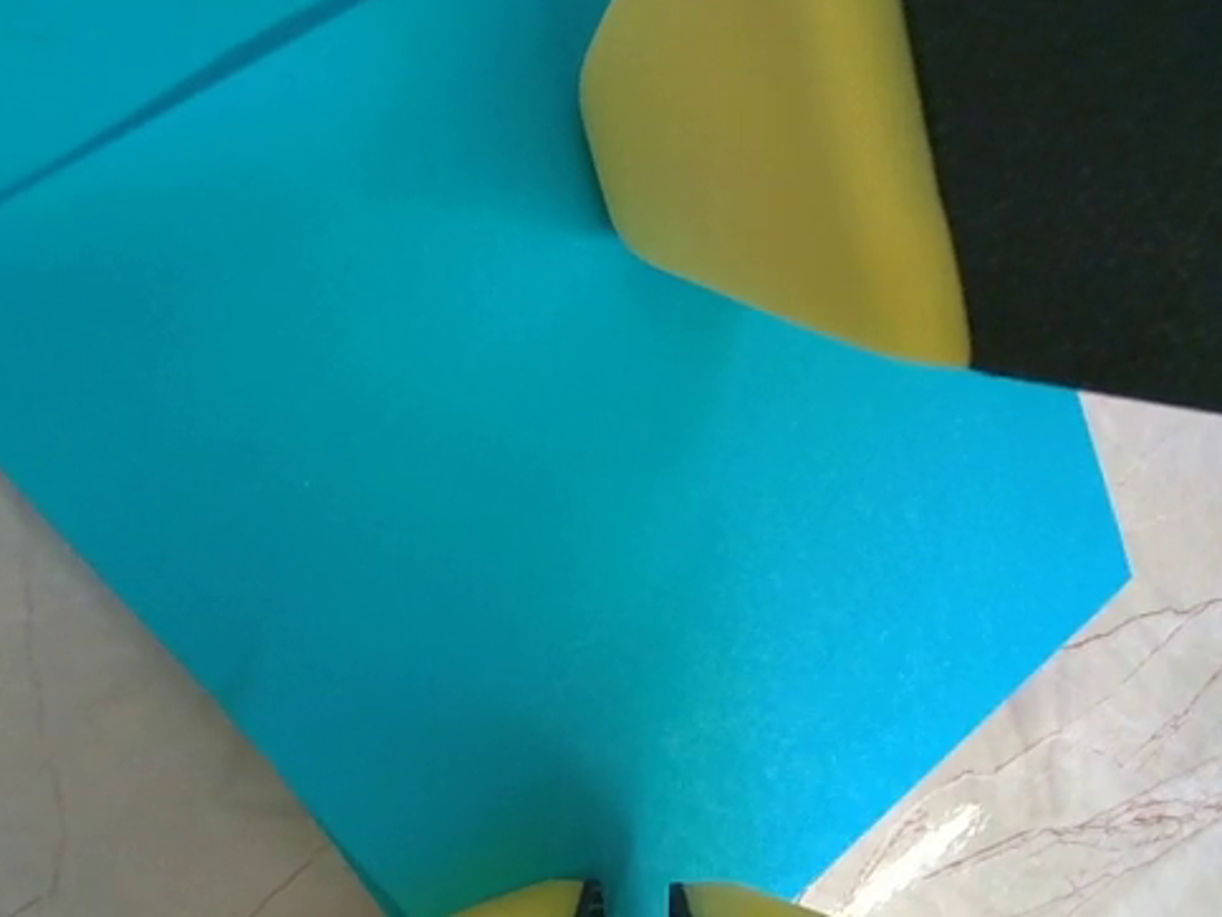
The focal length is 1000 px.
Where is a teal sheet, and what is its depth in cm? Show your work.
Pixel: (574, 567)
Edge pixels: (213, 87), (879, 812)
Apparent size = √((879 - 213)² + (812 - 87)²) = 984 px
Real size ≈ 9.4 cm
Distance from the camera = focal length × real size / apparent size = 1000 × 9.4 / 984 = 9.6 cm
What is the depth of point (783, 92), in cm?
5.4
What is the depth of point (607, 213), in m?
0.085
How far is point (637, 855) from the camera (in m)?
0.096
